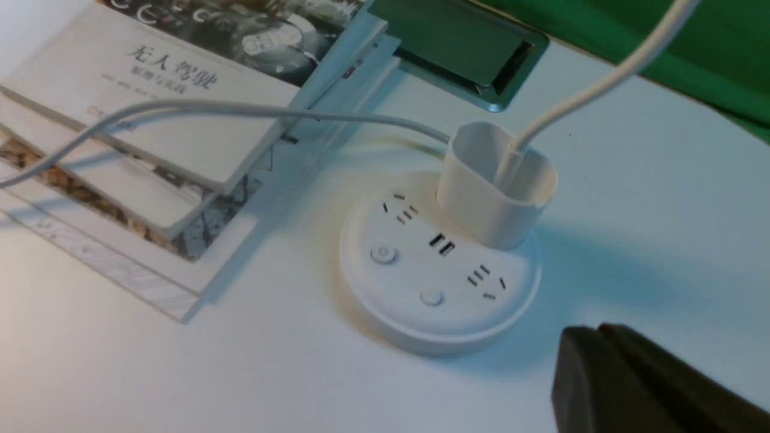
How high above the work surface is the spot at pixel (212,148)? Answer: 42 millimeters
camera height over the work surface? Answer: 335 millimeters
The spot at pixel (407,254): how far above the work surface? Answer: 33 millimeters
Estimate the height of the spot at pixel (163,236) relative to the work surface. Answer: 17 millimeters
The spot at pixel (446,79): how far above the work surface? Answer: 0 millimeters
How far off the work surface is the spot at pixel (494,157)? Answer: 76 millimeters
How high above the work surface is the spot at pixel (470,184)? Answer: 77 millimeters
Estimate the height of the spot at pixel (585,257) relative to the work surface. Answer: 0 millimeters
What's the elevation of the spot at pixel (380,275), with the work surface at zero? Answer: 32 millimeters
